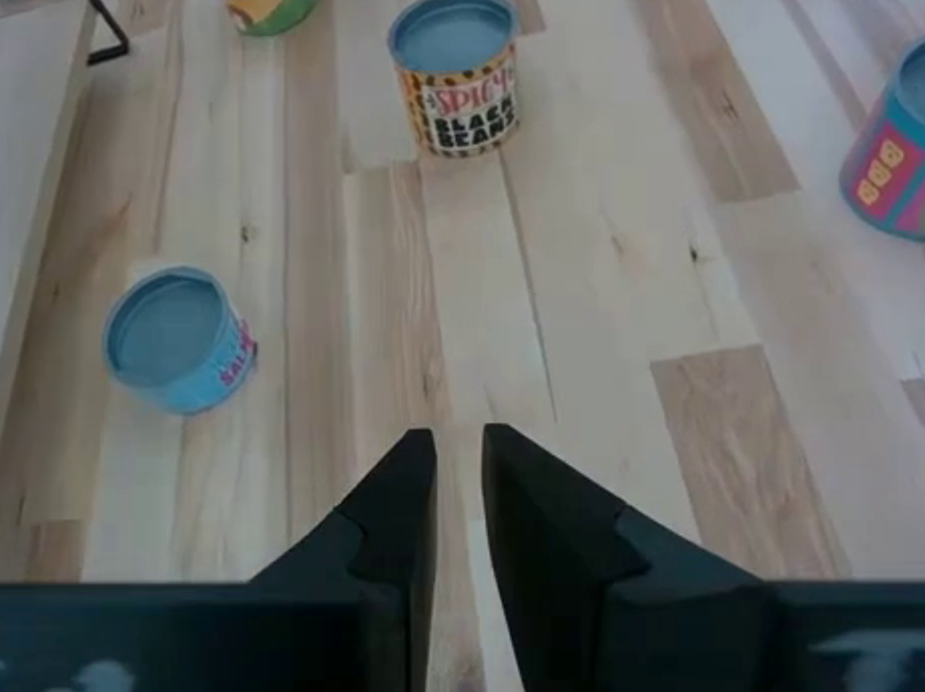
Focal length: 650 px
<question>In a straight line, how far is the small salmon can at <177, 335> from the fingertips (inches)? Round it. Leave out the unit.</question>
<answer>9</answer>
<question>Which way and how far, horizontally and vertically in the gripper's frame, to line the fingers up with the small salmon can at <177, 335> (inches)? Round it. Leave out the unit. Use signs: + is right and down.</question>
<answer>[-5, 2]</answer>
